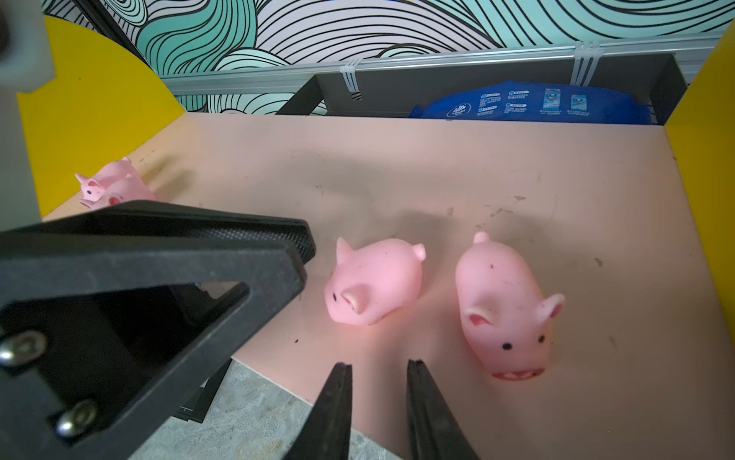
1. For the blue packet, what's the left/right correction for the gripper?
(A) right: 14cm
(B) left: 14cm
A
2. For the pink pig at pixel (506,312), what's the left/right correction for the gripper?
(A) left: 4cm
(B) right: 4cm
B
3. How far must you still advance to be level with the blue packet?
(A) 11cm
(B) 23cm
B
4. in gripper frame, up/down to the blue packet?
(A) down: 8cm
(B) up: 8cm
B
